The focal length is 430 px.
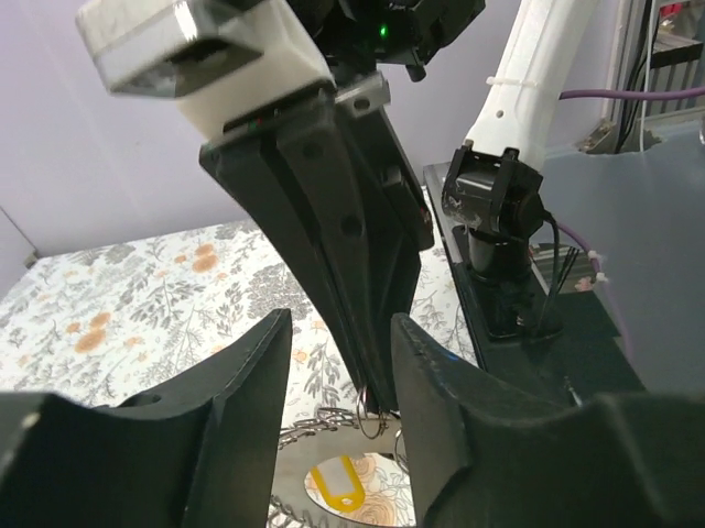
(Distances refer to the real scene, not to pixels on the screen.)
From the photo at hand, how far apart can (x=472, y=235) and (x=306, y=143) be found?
33.3 cm

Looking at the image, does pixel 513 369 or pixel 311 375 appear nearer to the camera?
pixel 513 369

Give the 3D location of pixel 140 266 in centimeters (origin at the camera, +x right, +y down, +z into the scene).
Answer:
(-32.2, -0.2, 68.0)

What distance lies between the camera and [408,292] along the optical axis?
0.207 meters

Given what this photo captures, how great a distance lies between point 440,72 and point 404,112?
0.247 ft

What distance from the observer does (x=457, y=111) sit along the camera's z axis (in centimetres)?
65.9

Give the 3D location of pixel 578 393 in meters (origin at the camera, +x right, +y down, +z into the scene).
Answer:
(0.196, 0.105, 0.357)

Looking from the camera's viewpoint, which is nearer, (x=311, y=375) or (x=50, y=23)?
(x=311, y=375)

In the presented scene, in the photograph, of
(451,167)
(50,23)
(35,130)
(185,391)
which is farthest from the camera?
(35,130)

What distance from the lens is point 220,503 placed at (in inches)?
2.73

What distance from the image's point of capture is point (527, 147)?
38.3cm

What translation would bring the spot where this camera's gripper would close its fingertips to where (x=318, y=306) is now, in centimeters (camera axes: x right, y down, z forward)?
(-0.9, -0.2, 3.2)

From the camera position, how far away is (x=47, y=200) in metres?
0.751

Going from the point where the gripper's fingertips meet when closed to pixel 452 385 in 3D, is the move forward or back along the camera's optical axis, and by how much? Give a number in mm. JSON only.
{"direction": "back", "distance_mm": 67}

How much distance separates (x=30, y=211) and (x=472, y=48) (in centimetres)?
78.9

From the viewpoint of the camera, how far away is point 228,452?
0.226 ft

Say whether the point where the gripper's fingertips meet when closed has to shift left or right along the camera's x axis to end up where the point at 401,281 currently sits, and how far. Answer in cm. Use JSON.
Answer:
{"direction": "right", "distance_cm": 2.8}

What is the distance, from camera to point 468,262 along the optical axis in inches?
19.64

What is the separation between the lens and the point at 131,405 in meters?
0.067

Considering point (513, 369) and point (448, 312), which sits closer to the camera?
point (513, 369)

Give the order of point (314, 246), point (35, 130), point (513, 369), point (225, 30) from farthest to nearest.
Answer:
point (35, 130)
point (513, 369)
point (314, 246)
point (225, 30)

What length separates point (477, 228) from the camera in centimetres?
42.0

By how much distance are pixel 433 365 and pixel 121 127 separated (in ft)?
2.376

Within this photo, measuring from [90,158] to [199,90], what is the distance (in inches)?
26.08

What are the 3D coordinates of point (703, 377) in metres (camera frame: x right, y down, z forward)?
(0.291, 0.089, 0.345)

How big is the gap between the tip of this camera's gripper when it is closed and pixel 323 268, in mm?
33

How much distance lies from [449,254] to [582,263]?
0.146 meters
